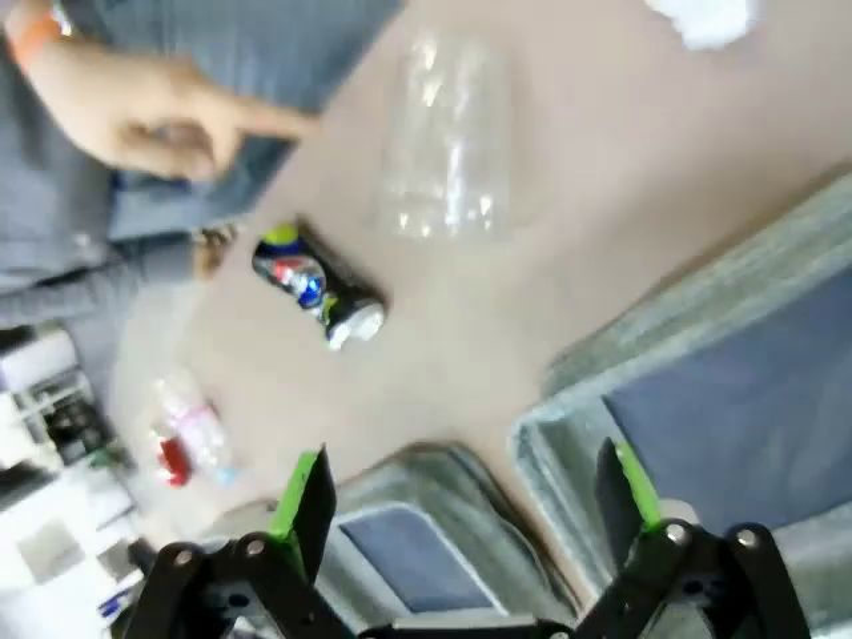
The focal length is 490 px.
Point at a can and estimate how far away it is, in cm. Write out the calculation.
Pixel: (290, 258)
Edges: (267, 233), (370, 338)
Apparent size = √((370 - 267)² + (338 - 233)²) = 147 px
Actual size ≈ 11.8 cm
Depth = focal length · actual size / apparent size = 490 · 11.8 / 147 = 39.3 cm
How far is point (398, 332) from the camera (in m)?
0.39
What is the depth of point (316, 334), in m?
0.44
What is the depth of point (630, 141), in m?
0.24
